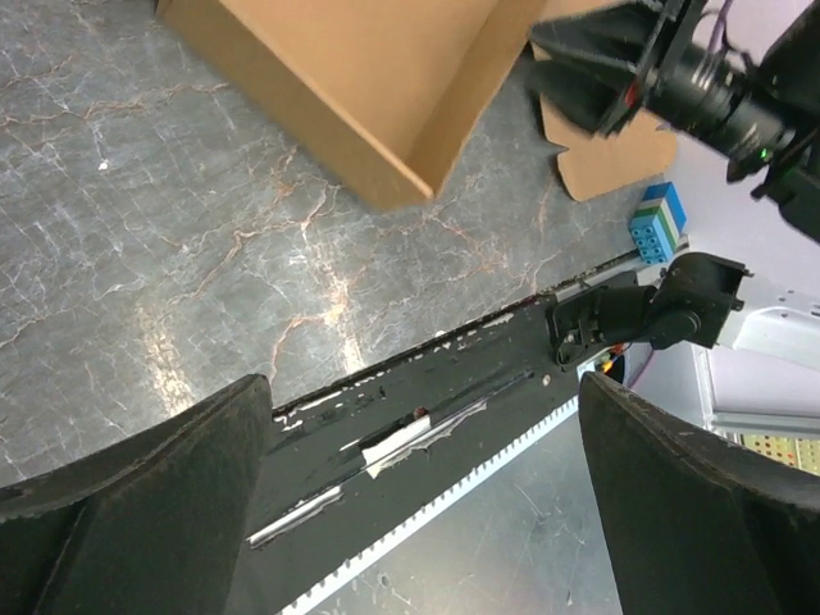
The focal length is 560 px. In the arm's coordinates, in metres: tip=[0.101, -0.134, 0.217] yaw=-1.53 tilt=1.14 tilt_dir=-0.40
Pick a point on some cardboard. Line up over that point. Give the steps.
Cardboard: pixel (373, 73)
Going straight down, the gripper lands at: (160, 369)
Gap right in the image ≈ 0.144 m
Gap up in the image ≈ 0.221 m
Image right, in the arm's axes = (cos(yaw), sin(yaw)) = (cos(-1.53), sin(-1.53)) = (0.041, -0.999)
Image up, in the arm's axes = (-sin(yaw), cos(yaw)) = (0.999, 0.041)
Move = gap right * image right + gap up * image up = 0.144 * (0.041, -0.999) + 0.221 * (0.999, 0.041) = (0.227, -0.135) m
New position = tip + move = (0.101, -0.134) + (0.227, -0.135) = (0.328, -0.269) m
Distance to move = sqrt(0.227^2 + (-0.135)^2) = 0.264 m
Lined up before the move (within 0.02 m)? 0.264 >= 0.02, so no
